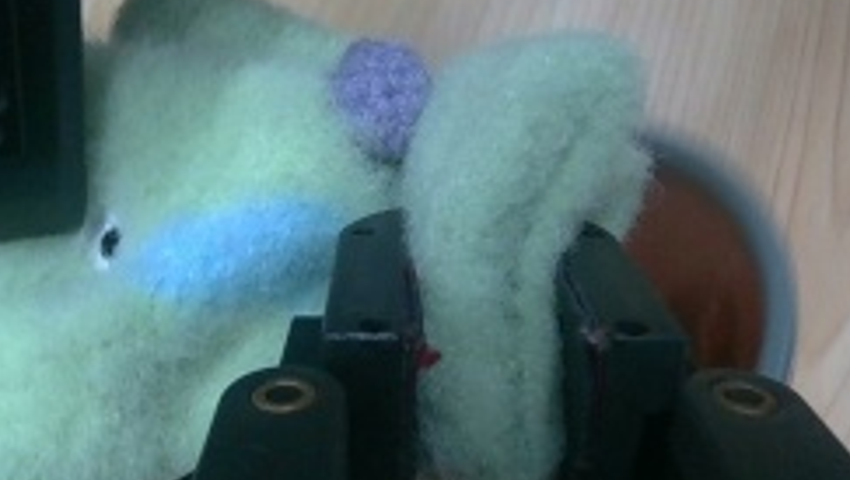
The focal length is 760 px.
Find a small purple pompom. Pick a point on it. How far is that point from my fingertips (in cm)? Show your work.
Where the fingertips would meet: at (463, 303), depth ≈ 11.4 cm
Small purple pompom: at (379, 82), depth ≈ 9.9 cm
Ahead = object depth − fingertip depth = 9.9 − 11.4 = -1.5 cm
Right of the fingertips ≈ -1.2 cm
Down from the fingertips ≈ -3.0 cm
Straight-line distance = √(ahead² + right² + down²) = √((-1.5)² + (-1.2)² + (-3.0)²) = 3.6 cm
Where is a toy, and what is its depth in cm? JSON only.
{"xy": [29, 362], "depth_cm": 8.9}
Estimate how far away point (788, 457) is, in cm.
6.2
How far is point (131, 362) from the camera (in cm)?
8.8
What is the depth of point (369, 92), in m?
0.099
